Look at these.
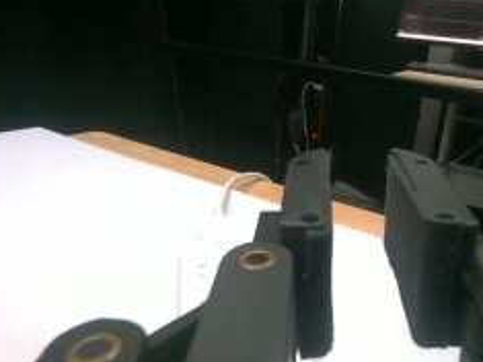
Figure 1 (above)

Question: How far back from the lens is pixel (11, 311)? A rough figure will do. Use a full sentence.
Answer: Pixel (11, 311) is at a depth of 33 cm.

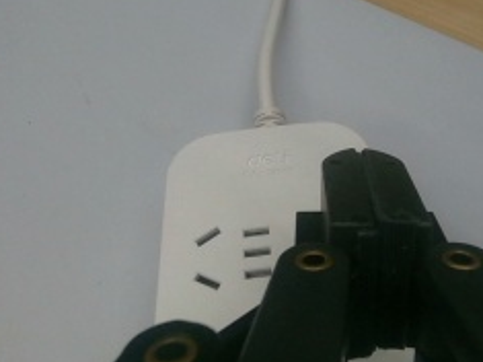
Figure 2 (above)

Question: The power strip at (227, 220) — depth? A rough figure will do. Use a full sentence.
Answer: Judging by eye, the power strip at (227, 220) is 14 cm from the camera.

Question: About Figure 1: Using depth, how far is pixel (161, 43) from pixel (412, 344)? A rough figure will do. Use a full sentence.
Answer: The estimated distance from pixel (412, 344) to pixel (161, 43) is 152 cm.

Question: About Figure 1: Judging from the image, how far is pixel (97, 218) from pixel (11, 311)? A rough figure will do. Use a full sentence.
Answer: A string stretched from pixel (97, 218) to pixel (11, 311) would measure 15 cm.

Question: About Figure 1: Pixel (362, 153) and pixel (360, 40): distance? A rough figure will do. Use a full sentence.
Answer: Pixel (362, 153) and pixel (360, 40) sit about 55 cm from each other.

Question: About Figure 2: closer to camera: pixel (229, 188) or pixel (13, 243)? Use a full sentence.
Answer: Between pixel (229, 188) and pixel (13, 243), the one that comes first in depth is pixel (229, 188).

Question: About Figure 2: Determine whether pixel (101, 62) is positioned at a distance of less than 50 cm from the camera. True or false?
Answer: True.

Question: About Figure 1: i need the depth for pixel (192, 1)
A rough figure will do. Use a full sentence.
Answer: The distance between the lens and pixel (192, 1) is 158 cm.

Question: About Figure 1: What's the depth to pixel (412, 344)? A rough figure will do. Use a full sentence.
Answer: The image puts pixel (412, 344) at a depth of 30 cm.

